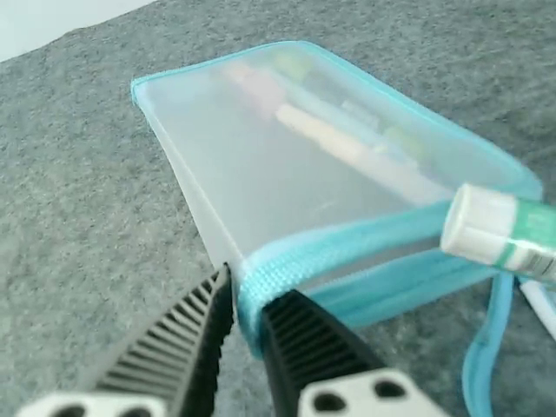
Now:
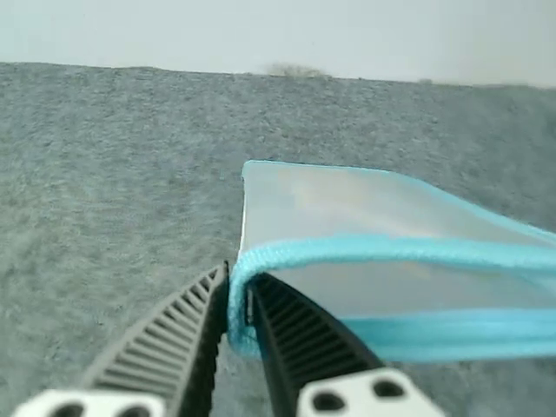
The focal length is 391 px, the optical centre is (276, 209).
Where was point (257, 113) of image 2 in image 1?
[201, 27]
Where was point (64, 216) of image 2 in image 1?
[41, 211]
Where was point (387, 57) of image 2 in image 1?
out of view
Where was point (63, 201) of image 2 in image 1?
[35, 197]
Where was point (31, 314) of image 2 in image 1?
[40, 314]
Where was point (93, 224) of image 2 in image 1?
[70, 207]
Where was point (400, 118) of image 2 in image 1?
out of view
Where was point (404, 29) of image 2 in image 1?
out of view
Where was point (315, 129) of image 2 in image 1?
[267, 19]
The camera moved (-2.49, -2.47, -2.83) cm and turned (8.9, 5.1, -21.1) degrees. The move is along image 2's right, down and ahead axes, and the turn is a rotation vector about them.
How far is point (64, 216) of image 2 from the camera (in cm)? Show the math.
Same point in image 1: (41, 211)
Lens distortion: small
With the camera's turn undone = (41, 211) rotated by (-8.9, -5.1, 21.1) degrees = (-2, 176)
Disparity in x = -2 - 64 = -66 px
Pixels from centre = -2 - 276 = -278 px
Depth = (focal length * move right - pixels from centre * move ahead) / disparity = (391 * (-2.49) - (-278) * (-2.83)) / (-66) = (-973.59 - 786.74) / (-66) = -1760.33 / (-66) = 26.7 cm
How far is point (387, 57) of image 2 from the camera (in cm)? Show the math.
Same point in image 1: out of view, so can't triangulate
Depth: about 39.7 cm
